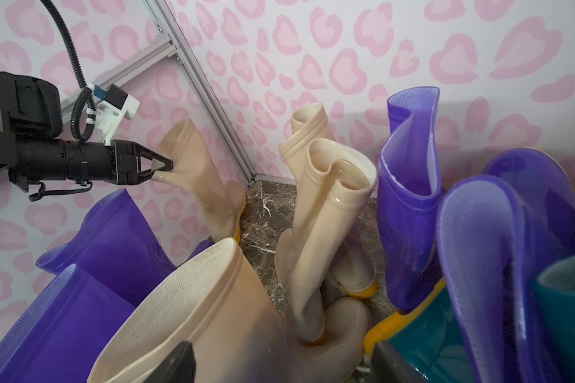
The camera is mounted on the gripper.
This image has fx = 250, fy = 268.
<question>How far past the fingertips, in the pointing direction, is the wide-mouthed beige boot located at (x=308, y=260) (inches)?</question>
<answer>I'd say 5.6 inches.</answer>
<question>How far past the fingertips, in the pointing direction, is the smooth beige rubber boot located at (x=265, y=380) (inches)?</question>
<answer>I'd say 3.2 inches.</answer>
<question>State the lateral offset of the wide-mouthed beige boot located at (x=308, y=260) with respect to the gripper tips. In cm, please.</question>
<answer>2.7 centimeters right, roughly.</answer>
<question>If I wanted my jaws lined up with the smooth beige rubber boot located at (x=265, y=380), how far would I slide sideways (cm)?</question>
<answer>About 1.6 centimeters left, I think.</answer>
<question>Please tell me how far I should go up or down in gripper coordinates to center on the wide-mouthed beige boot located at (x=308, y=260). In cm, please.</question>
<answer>The gripper should go 6.2 centimeters down.</answer>
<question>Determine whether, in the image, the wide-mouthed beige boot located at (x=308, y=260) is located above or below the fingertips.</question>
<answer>In the image, the wide-mouthed beige boot located at (x=308, y=260) is above the fingertips.</answer>
